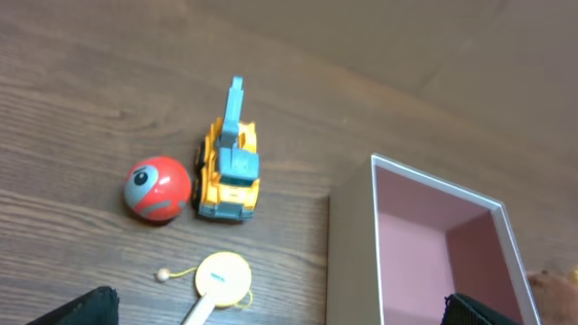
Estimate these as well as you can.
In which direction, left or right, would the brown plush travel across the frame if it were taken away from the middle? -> Right
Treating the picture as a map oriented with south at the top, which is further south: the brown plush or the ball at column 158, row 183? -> The ball
